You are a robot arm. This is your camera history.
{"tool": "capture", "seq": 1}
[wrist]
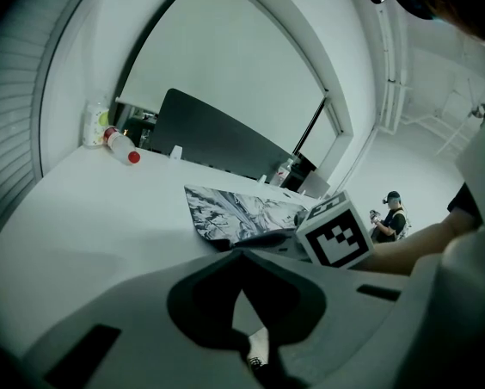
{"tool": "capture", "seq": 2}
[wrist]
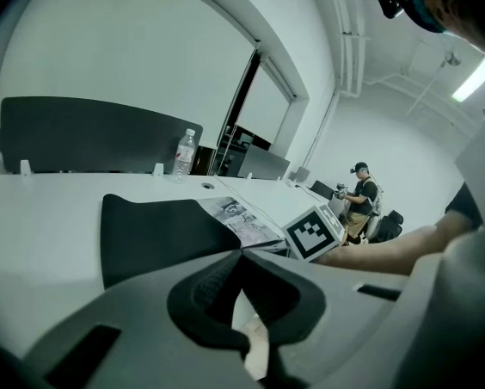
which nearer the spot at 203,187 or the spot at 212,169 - the spot at 203,187
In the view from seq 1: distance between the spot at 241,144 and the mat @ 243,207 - 329 millimeters
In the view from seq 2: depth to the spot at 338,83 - 1676 millimeters
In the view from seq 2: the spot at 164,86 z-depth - 445 millimeters
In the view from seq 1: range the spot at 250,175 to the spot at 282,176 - 203 millimeters
